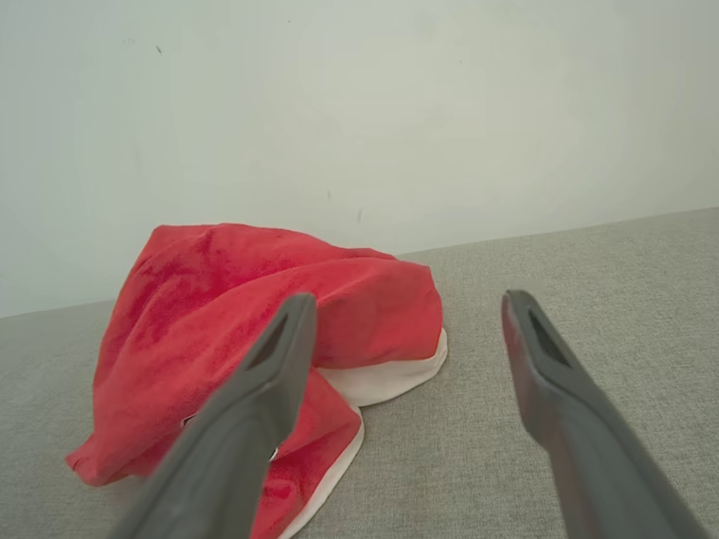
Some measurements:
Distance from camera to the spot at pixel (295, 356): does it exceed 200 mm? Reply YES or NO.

NO.

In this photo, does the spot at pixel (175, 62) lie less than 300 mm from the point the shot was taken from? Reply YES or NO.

NO.

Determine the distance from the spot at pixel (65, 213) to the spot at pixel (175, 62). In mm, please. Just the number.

283

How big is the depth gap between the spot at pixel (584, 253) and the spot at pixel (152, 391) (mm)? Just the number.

163

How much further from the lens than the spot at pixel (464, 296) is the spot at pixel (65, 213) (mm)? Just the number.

365

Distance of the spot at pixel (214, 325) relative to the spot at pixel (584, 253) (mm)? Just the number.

302

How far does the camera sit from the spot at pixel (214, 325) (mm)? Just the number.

225

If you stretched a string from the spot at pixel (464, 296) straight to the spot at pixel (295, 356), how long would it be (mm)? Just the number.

276

